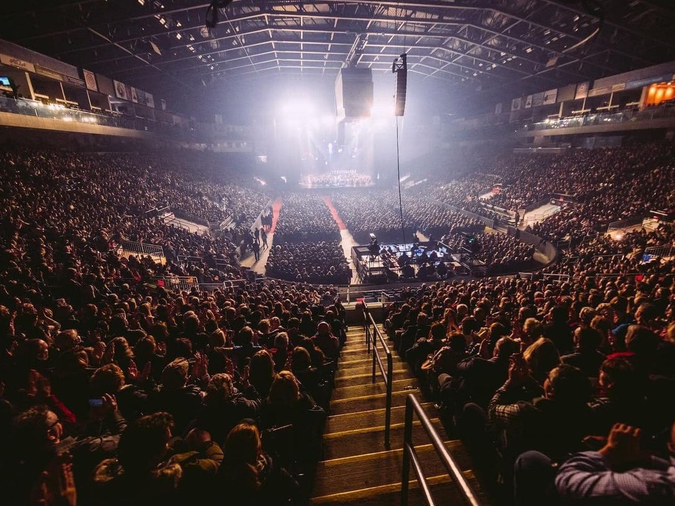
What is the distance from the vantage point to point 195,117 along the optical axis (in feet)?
138

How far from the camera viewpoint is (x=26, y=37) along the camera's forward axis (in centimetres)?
1685

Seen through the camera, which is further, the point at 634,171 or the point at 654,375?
the point at 634,171

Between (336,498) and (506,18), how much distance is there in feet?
91.2

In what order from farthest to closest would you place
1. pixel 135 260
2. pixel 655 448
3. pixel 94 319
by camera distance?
pixel 135 260 > pixel 94 319 > pixel 655 448

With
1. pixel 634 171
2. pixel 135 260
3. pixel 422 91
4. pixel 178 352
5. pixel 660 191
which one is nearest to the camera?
pixel 178 352

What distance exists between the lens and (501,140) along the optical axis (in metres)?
37.9

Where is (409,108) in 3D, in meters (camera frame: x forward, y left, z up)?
(49.11, -11.10, 21.98)

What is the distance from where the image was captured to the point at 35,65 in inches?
726

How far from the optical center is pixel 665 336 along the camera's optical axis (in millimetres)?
3720

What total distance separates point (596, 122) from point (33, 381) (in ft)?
105

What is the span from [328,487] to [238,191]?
36.4 m

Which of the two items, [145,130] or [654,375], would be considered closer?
[654,375]

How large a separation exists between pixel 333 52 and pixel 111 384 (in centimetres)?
3194

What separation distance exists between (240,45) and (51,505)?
1187 inches

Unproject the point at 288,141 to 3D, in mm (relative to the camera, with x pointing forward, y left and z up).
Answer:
(50192, 7278, 17046)

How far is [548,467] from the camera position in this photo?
5.90 feet

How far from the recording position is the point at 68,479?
2002 millimetres

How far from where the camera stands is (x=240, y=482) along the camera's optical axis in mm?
1820

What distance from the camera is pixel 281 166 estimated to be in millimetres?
50406

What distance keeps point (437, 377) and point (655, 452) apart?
2.46m

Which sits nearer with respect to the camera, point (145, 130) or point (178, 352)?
point (178, 352)

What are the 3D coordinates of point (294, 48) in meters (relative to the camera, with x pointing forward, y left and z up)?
(29.01, 3.71, 18.07)
